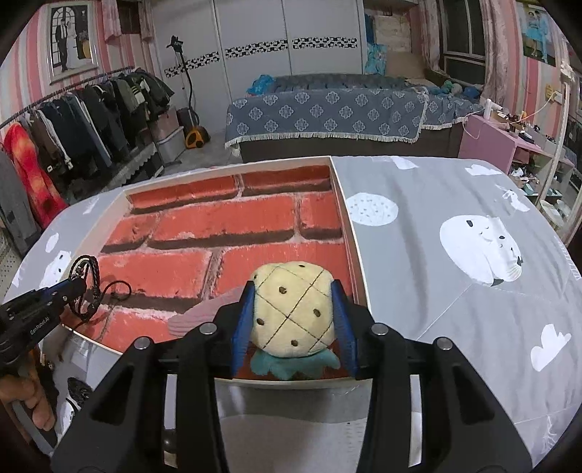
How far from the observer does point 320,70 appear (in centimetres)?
253.4

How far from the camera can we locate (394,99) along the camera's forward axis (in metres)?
1.090

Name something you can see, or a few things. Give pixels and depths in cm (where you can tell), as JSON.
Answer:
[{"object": "bracelet", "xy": [91, 280]}, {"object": "pink ribbed band", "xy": [204, 313]}, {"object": "bed", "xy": [327, 109], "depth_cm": 116.7}, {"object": "plush pineapple hair tie", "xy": [293, 309]}]

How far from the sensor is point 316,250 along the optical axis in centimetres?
19.5

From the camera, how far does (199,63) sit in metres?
2.343

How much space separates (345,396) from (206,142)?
3.191 metres

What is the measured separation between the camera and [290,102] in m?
1.142

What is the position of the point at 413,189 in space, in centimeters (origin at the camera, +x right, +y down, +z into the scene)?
(14.7, -5.0, 23.9)

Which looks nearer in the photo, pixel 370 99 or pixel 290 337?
pixel 290 337

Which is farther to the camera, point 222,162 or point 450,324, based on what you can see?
point 222,162

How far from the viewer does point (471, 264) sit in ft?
0.495

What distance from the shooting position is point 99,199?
1.191 ft

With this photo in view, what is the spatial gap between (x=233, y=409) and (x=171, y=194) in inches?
11.38

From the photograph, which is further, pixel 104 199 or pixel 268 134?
pixel 268 134

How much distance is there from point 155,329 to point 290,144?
1317 mm

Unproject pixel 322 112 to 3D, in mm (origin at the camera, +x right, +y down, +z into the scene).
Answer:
(187, -697, 1180)

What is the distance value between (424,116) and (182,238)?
1552 millimetres

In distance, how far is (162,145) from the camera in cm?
222.5
